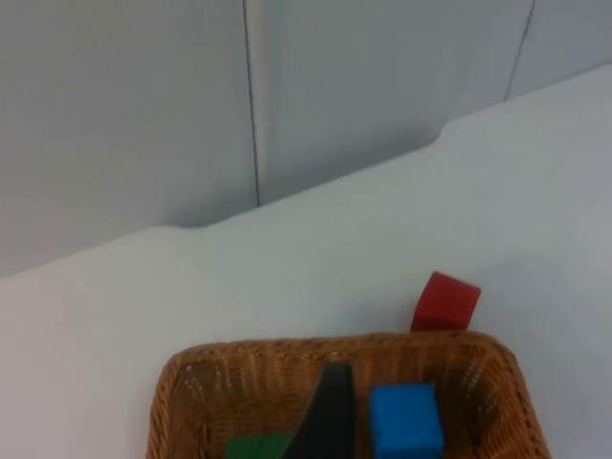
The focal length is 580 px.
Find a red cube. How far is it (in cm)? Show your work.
Location: (447, 302)
Edge pixels: (419, 299), (471, 319)
Span in pixels = √((471 − 419)² + (319 − 299)²) = 56 px
Real span ≈ 4.9 cm
Distance from the camera = focal length × real span ÷ span in pixels = 580 × 4.9 ÷ 56 = 50.8 cm
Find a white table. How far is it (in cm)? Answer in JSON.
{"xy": [288, 277], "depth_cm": 62.6}
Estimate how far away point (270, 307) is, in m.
0.60
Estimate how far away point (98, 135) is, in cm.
56.1
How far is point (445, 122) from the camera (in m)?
0.83
